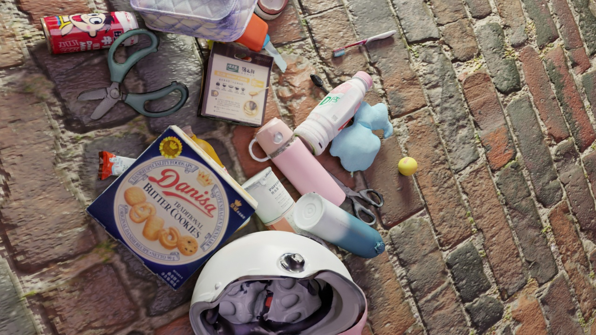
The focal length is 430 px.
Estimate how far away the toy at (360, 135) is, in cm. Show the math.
Opposite edges: (386, 106), (341, 164)
True span across the line of sight ≈ 15.0 cm
Span in pixels = √((386 - 341)² + (164 - 106)²) = 73 px
Depth = focal length × true span / span in pixels = 430 × 15.0 / 73 = 88.4 cm
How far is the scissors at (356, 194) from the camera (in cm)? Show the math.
Opposite edges: (328, 173), (382, 196)
True span across the line of sight ≈ 11.9 cm
Span in pixels = √((382 - 328)² + (196 - 173)²) = 59 px
Depth = focal length × true span / span in pixels = 430 × 11.9 / 59 = 86.7 cm
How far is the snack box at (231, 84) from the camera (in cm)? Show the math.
Opposite edges: (243, 46), (231, 122)
True span across the line of sight ≈ 13.6 cm
Span in pixels = √((243 - 231)² + (122 - 46)²) = 77 px
Depth = focal length × true span / span in pixels = 430 × 13.6 / 77 = 75.9 cm
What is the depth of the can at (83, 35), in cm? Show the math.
Opposite edges: (44, 35), (138, 27)
True span across the line of sight ≈ 14.7 cm
Span in pixels = √((138 - 44)² + (35 - 27)²) = 94 px
Depth = focal length × true span / span in pixels = 430 × 14.7 / 94 = 67.2 cm
